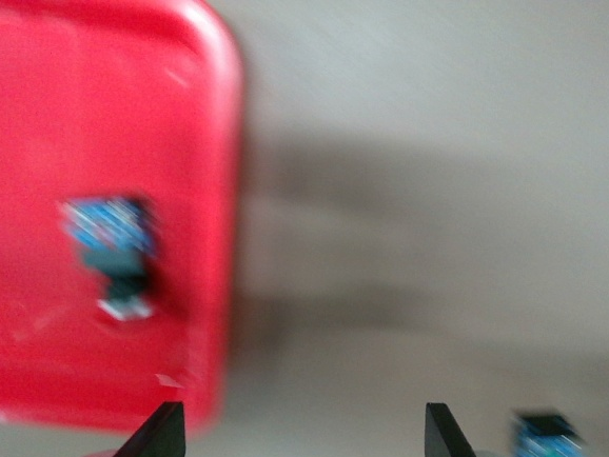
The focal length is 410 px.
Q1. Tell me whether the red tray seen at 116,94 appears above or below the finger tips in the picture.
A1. Above

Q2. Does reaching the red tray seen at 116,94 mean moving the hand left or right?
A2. Left

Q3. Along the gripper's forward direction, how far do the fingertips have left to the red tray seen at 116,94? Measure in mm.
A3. 65 millimeters

